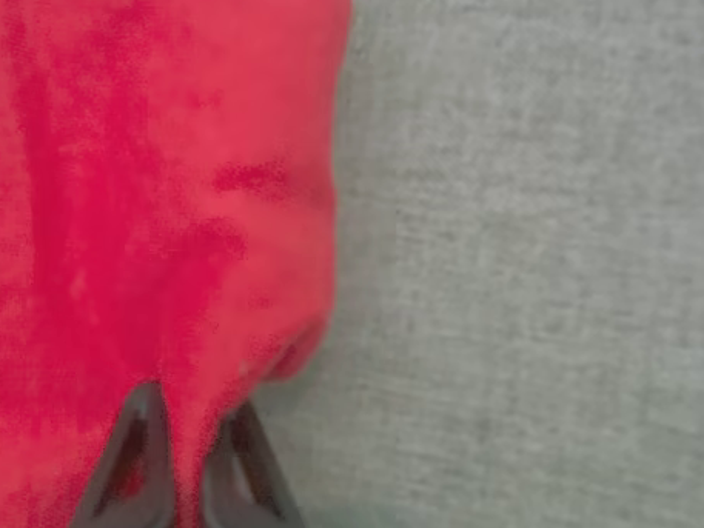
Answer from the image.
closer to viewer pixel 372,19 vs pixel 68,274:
Pixel 68,274.
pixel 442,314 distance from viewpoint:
11.5 centimeters.
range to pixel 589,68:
13.2 centimeters.
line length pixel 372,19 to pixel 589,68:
3.6 centimeters.
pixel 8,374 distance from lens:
10.5 centimeters.
